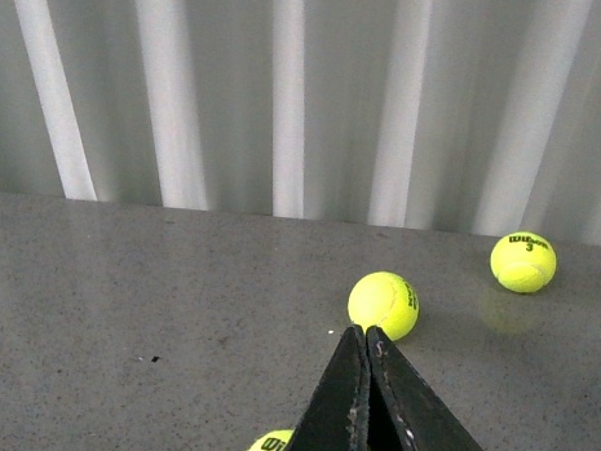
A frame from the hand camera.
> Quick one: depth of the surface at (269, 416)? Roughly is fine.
roughly 41 cm
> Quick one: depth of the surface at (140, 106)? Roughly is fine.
roughly 67 cm
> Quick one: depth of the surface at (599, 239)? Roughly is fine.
roughly 69 cm
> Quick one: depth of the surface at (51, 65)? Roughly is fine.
roughly 62 cm
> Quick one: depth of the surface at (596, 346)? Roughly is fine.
roughly 51 cm
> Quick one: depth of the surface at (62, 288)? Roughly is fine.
roughly 55 cm
